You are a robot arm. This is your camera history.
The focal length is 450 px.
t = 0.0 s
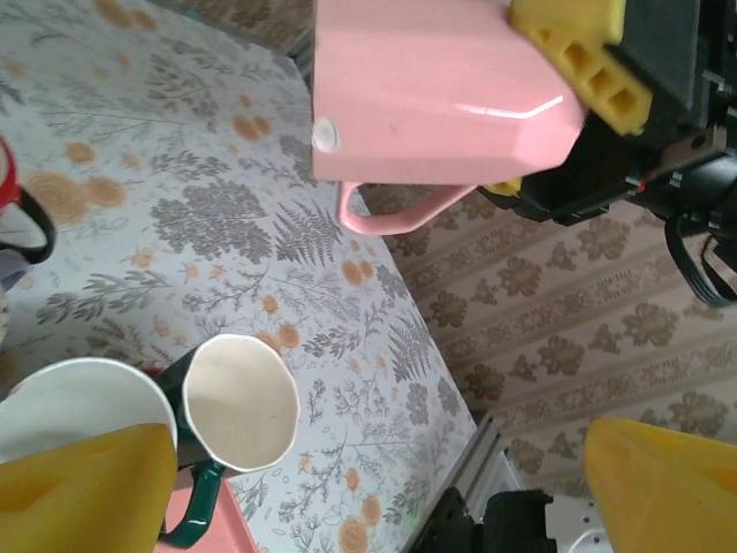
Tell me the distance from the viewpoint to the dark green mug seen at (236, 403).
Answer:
30.3 centimeters
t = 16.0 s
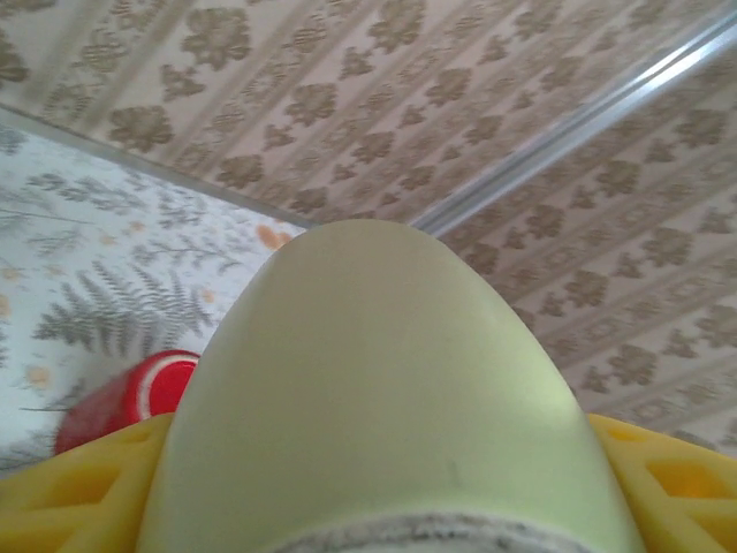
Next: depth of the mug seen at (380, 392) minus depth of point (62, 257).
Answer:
-29.7 centimeters
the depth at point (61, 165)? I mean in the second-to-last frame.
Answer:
36.4 centimeters
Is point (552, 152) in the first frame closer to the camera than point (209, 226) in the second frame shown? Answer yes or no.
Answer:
yes
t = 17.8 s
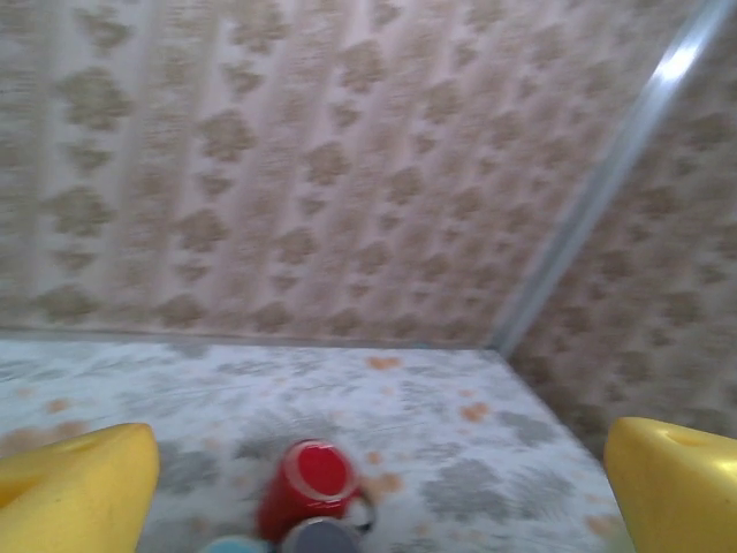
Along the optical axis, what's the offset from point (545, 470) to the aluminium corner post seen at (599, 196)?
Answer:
17.6 centimeters
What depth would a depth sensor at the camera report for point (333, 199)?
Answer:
67.0 centimeters
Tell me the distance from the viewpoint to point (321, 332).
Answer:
80.7 centimeters
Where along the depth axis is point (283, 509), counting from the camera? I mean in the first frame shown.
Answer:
38.7 centimeters
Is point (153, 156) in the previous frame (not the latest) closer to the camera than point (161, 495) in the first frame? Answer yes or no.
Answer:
no
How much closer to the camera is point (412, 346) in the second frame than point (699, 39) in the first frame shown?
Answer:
10.5 centimeters
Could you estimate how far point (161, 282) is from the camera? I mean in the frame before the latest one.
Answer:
42.9 centimeters
